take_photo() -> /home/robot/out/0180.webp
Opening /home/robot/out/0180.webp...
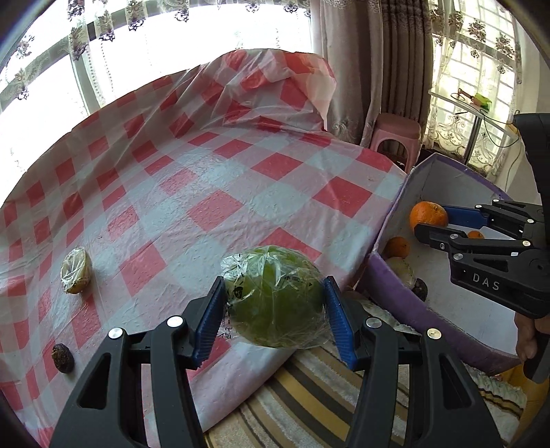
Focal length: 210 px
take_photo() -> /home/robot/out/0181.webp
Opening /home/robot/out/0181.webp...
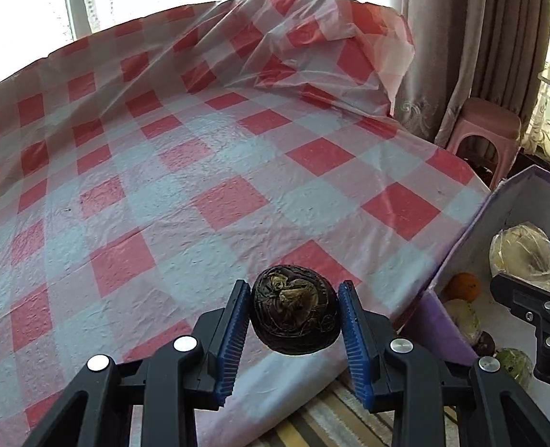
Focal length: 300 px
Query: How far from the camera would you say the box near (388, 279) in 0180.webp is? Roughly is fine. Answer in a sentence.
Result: Relative to the camera, the box near (388, 279) in 0180.webp sits at a depth of 167 mm.
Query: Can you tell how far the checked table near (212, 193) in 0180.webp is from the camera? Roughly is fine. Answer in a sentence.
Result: Measured from the camera, the checked table near (212, 193) in 0180.webp is 273 mm away.
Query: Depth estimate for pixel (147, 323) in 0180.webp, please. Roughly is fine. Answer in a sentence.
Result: The depth of pixel (147, 323) in 0180.webp is 160 mm.
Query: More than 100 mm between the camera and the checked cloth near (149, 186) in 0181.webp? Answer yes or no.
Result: Yes
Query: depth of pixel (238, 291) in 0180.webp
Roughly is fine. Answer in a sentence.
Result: The camera sees pixel (238, 291) in 0180.webp at a depth of 98 mm.
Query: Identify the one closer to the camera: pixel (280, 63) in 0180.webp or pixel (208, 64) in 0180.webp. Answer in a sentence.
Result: Measured from the camera, the closer of pixel (280, 63) in 0180.webp and pixel (208, 64) in 0180.webp is pixel (280, 63) in 0180.webp.
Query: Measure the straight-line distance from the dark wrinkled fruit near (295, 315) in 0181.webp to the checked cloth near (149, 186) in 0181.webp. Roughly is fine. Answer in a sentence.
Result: The dark wrinkled fruit near (295, 315) in 0181.webp and the checked cloth near (149, 186) in 0181.webp sit about 252 mm from each other.
